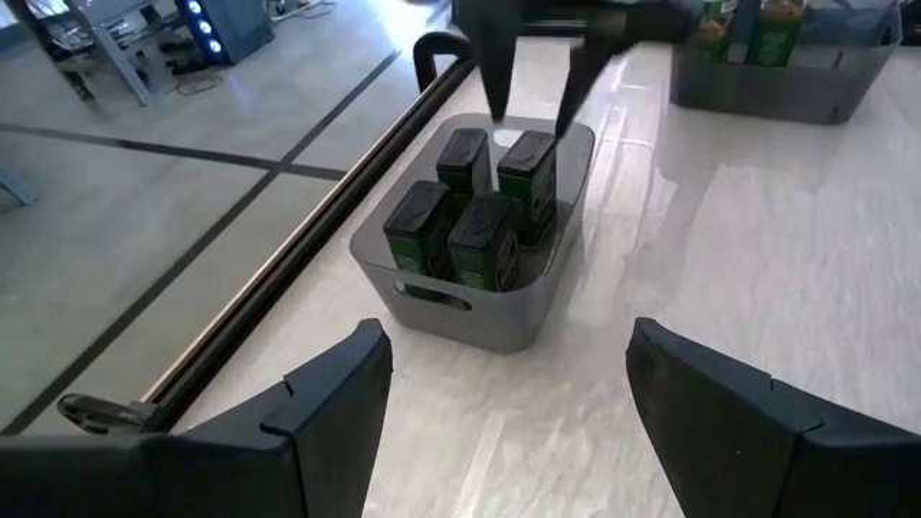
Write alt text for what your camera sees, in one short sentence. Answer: A dark gripper reaches toward boxes in a grey plastic basket on a pale tabletop.
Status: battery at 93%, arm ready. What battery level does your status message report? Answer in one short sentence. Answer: The battery level is 93%.
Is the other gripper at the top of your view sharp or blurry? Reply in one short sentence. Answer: The dark gripper at the top looks blurry.
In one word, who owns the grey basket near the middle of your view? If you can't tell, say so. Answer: Unknown
Estimate how much forward motion is left before the fingertips draw level with the point @ (475, 311). [centimeters] Number only. Answer: 18.8
